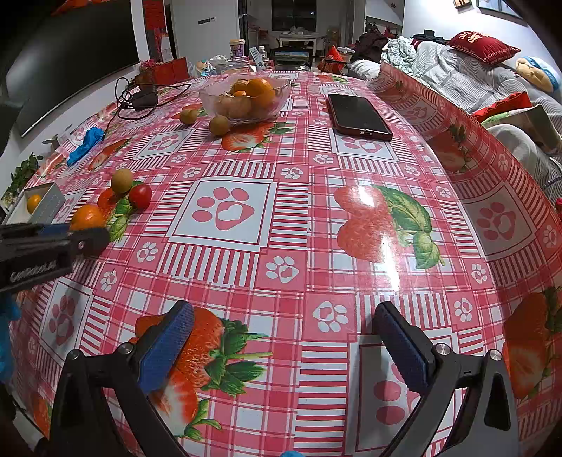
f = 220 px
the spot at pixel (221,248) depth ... 5.4 in
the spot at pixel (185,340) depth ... 3.7 in
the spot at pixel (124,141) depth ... 10.4 in
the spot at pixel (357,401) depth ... 3.3 in
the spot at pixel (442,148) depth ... 8.3 in
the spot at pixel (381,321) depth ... 3.8 in
